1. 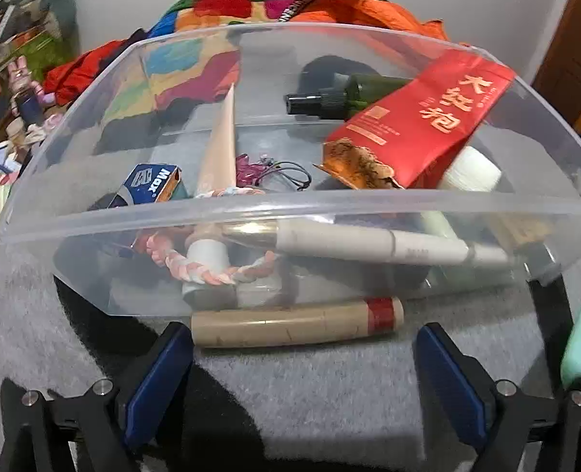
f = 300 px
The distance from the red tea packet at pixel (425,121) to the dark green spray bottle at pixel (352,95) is 5.6 cm.
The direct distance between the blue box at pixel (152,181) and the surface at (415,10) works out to 190.3 cm.
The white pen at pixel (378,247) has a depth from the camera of 8.0 cm.
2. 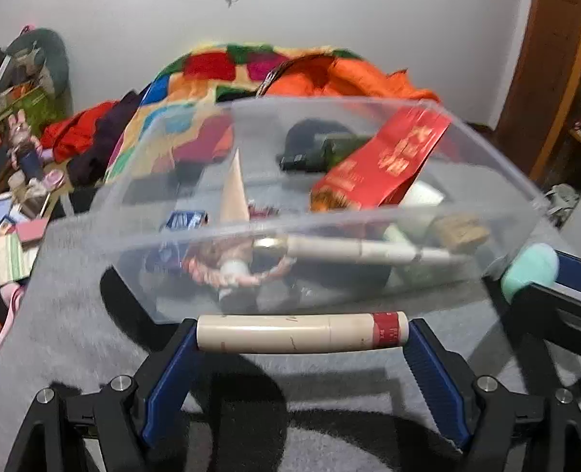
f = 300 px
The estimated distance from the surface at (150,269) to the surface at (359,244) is 10.0 cm.
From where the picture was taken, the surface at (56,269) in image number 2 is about 19.0 cm away.
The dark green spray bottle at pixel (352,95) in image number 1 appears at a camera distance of 16.8 cm.
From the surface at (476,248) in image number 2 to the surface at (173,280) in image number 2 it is 17.4 cm.
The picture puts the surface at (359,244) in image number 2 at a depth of 13.6 cm.
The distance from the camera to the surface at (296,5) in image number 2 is 127.6 cm.
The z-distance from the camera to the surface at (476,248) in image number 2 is 15.7 cm.
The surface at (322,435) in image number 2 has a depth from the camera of 11.6 cm.
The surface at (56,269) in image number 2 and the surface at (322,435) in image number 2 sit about 23.4 cm from each other.
